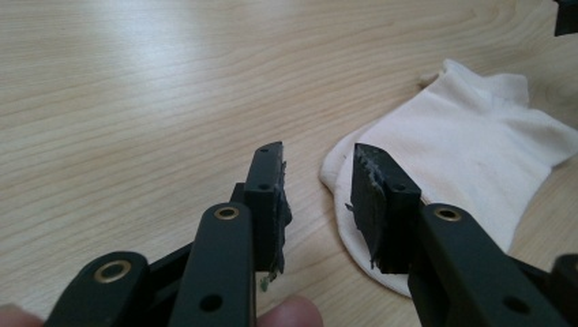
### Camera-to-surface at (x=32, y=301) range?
Approximately 9.0 cm

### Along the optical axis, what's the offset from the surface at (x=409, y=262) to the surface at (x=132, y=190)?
Approximately 3.9 cm

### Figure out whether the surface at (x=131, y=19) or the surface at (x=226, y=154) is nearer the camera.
The surface at (x=226, y=154)

